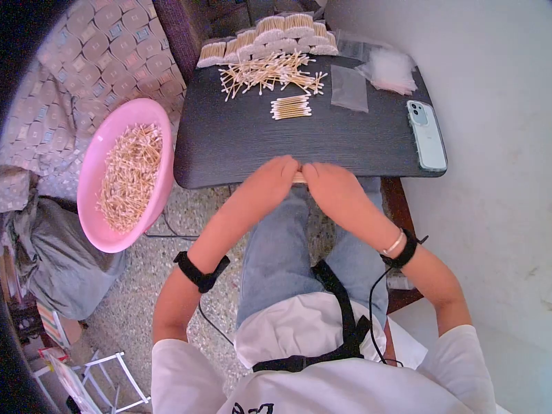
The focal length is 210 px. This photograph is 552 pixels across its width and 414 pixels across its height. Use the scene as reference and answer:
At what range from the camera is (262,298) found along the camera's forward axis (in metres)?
0.428

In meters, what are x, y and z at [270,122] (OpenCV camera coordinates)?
(-0.015, -0.161, 0.386)

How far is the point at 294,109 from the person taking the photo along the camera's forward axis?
15.02 inches

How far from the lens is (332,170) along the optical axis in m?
0.301

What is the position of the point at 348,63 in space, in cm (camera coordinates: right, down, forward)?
(14.9, -33.4, 38.3)

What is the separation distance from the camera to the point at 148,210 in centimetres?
34.0

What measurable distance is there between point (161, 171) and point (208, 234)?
0.168 metres

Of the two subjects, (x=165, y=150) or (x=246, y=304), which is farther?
(x=246, y=304)

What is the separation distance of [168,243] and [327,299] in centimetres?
78.0

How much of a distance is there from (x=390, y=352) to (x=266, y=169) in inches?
31.94

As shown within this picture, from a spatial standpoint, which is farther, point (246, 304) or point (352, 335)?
point (246, 304)

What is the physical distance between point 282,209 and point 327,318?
305mm

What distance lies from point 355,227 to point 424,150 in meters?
0.250

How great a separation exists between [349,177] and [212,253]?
0.730 feet

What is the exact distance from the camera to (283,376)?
22.0 centimetres

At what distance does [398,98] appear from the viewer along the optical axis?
0.364 metres

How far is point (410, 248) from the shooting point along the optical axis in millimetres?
251

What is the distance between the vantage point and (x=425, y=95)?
0.368 m

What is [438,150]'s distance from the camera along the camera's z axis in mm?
341

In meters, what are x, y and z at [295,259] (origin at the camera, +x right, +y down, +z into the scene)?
(0.045, 0.121, 0.479)
